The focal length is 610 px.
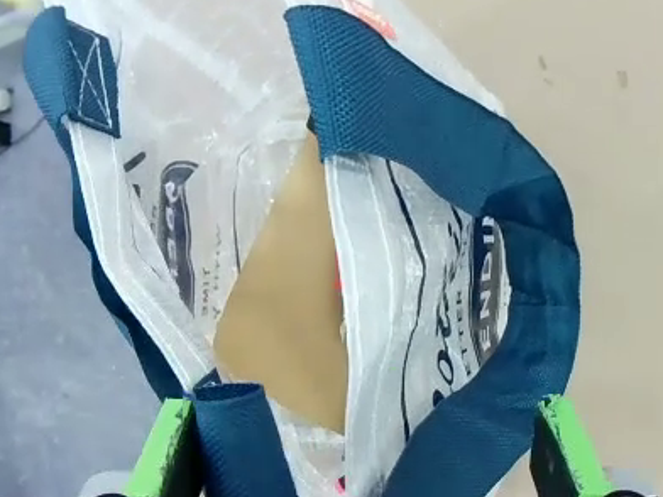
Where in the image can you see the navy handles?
[435,163]

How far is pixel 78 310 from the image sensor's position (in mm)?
1360

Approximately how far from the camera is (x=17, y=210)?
138.8 cm

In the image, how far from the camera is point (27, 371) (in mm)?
1395

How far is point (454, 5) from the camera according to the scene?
0.407 metres

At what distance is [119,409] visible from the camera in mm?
1349

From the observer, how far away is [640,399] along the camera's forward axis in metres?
0.398

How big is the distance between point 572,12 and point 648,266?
190mm

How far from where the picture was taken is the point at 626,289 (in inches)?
15.62

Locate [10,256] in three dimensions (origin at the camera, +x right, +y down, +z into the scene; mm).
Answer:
(-801, 25, 1392)

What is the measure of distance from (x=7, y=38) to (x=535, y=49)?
5.128 feet

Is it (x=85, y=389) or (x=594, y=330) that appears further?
(x=85, y=389)

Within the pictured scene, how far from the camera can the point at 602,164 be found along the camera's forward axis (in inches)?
15.56

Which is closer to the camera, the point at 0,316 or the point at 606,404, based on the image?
the point at 606,404

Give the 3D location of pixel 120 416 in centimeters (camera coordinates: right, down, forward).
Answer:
(-49.6, 39.5, 135.0)

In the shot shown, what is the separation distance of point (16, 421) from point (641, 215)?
153.0cm

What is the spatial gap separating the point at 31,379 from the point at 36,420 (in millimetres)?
106
